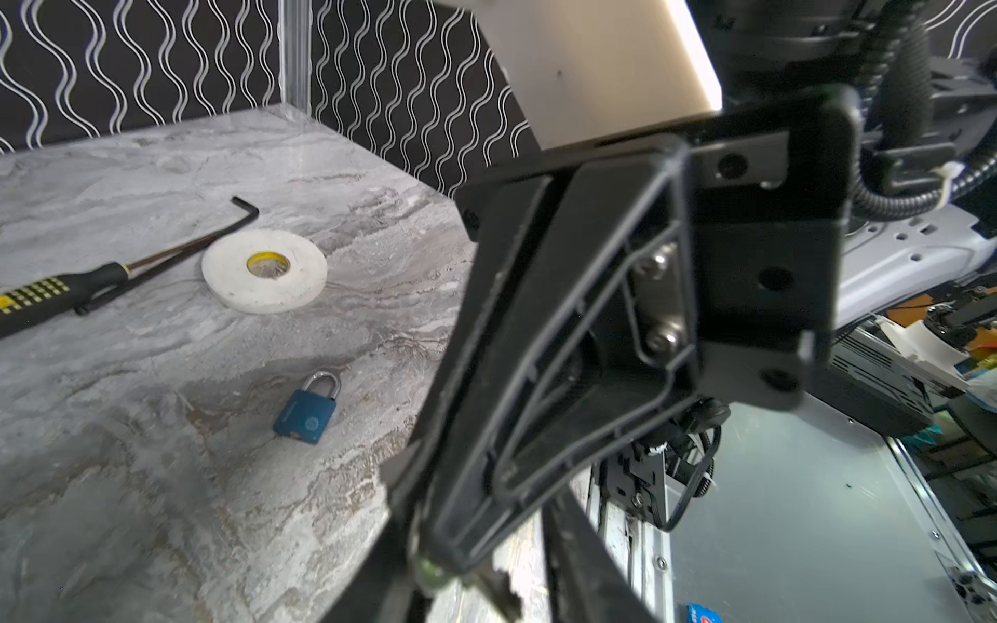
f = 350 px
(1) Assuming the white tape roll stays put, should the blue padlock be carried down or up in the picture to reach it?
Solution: up
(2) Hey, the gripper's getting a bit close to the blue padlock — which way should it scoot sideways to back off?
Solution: right
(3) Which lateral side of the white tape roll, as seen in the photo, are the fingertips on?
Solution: right
